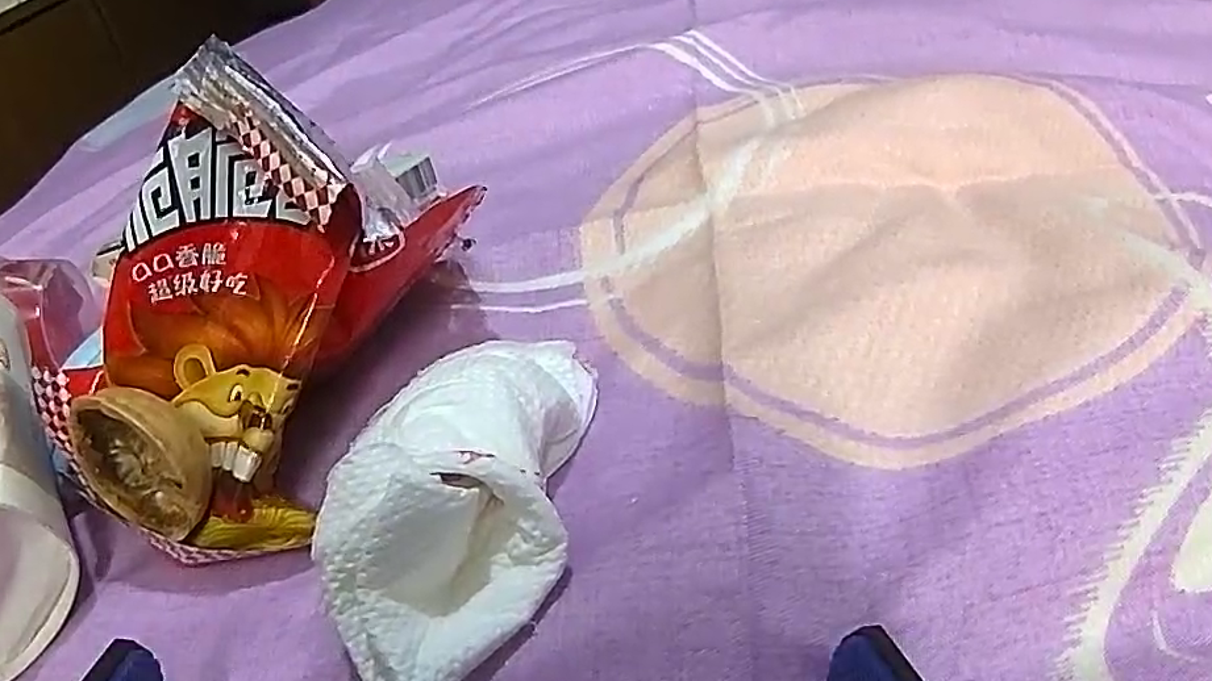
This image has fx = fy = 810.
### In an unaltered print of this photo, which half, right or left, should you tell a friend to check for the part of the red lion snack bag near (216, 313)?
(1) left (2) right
(1)

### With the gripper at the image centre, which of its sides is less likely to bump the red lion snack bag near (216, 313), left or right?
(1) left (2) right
(2)

